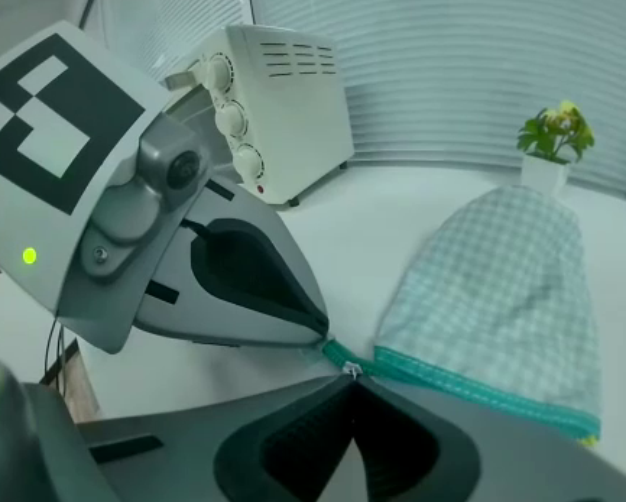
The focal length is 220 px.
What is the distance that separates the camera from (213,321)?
0.297ft

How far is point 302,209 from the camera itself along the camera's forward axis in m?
0.348

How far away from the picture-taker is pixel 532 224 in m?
0.112

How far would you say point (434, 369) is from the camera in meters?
0.090

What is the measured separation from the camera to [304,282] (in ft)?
0.444

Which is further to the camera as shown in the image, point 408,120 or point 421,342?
point 408,120

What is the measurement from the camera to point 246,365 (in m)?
0.149

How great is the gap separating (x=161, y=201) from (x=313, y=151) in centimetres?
30.5

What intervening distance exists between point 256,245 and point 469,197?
0.303m

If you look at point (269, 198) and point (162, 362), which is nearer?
point (162, 362)

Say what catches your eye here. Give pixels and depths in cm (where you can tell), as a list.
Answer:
- pouch (512, 290): 11.5 cm
- small potted plant (551, 143)
- zipper (489, 391): 7.0 cm
- white toaster oven (272, 107): 26.3 cm

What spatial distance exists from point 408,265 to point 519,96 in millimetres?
403

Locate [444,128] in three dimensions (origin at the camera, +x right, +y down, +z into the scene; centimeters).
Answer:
(24.4, -24.7, 35.2)

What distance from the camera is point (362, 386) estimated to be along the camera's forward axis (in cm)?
9.0

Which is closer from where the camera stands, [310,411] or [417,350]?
[310,411]

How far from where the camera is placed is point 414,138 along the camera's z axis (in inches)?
15.56

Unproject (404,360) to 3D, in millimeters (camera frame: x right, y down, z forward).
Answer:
(47, 59, 101)

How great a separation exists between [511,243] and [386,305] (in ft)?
0.348
